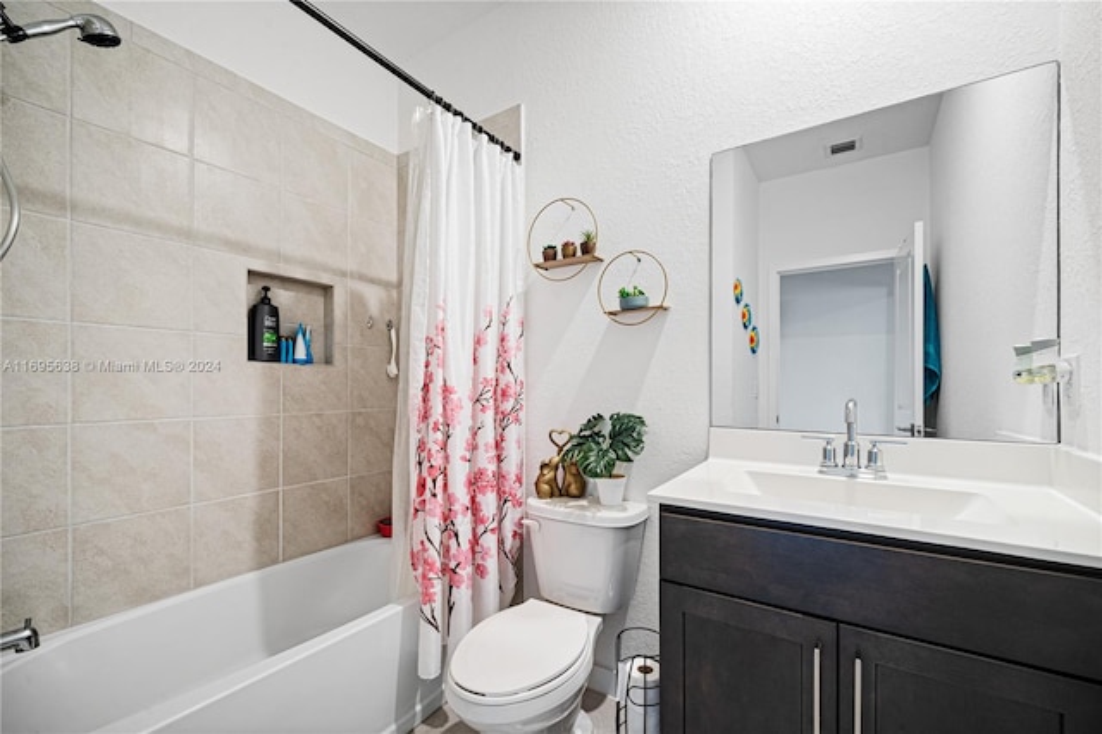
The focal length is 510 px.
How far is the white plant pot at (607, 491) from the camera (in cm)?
174.0
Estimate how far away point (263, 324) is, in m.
2.02
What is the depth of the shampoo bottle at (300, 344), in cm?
216.4
